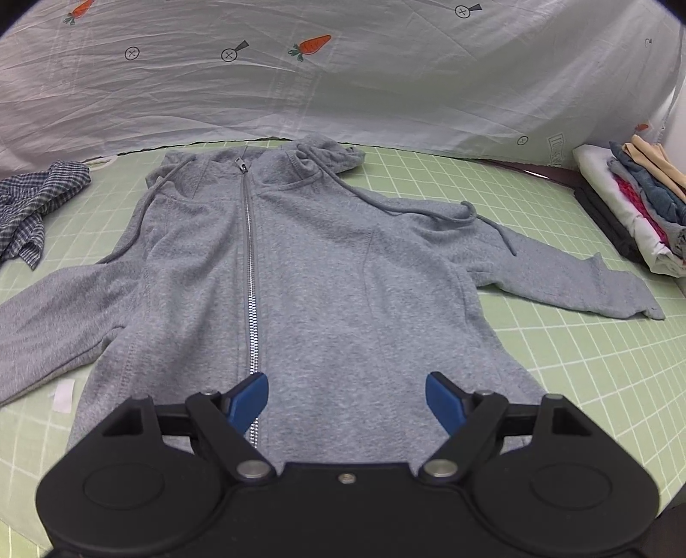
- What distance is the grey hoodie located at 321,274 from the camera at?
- 26.5 centimetres.
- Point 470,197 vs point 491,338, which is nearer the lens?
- Point 491,338.
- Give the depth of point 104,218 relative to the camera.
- 30.6 centimetres.
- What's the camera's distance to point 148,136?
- 44.2 centimetres.
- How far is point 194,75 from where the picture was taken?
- 40.5 centimetres.
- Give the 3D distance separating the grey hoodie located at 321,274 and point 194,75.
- 46.2 centimetres.
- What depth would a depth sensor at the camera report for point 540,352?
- 26.8 centimetres.
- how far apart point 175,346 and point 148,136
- 49.8 centimetres.
